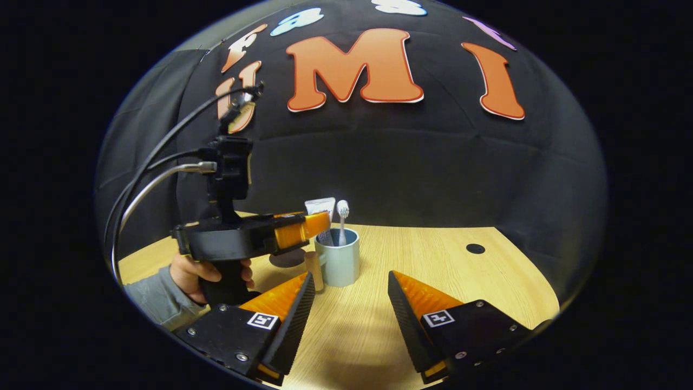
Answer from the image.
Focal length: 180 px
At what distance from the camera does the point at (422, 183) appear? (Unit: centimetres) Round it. 42 centimetres
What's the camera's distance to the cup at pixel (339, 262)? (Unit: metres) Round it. 0.26 metres
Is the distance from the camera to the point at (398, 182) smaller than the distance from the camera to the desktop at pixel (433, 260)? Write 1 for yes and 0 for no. 0
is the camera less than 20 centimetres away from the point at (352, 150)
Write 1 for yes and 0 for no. 0
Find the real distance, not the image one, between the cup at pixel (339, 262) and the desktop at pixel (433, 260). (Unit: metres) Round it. 0.21 metres
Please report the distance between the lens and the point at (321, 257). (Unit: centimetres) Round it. 25 centimetres
